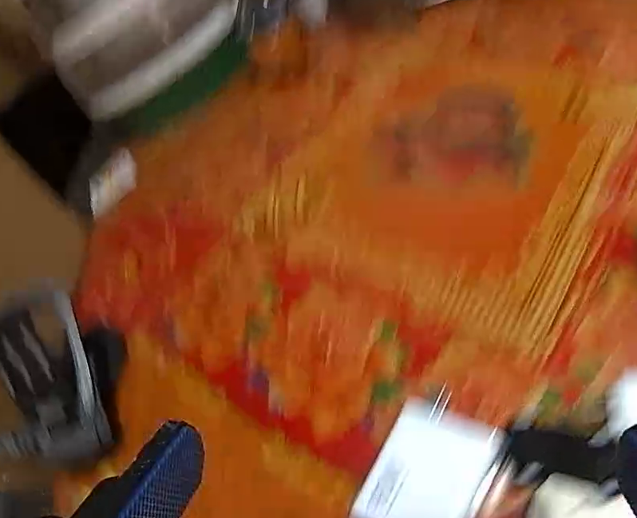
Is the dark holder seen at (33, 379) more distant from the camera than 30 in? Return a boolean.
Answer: False
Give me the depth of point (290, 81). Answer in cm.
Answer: 52.7 cm.
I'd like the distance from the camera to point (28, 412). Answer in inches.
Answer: 12.4 in.
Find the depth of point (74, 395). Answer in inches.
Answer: 12.2 in.
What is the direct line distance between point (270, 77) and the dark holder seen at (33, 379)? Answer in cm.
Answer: 39.1 cm.
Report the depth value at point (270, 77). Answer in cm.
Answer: 52.9 cm.
